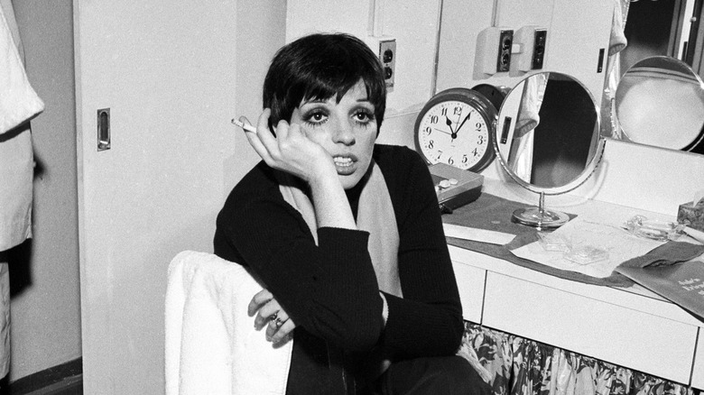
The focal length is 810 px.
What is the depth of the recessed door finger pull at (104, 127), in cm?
177.2
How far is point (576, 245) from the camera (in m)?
1.829
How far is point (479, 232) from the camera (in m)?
1.851
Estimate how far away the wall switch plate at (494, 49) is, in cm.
232.0
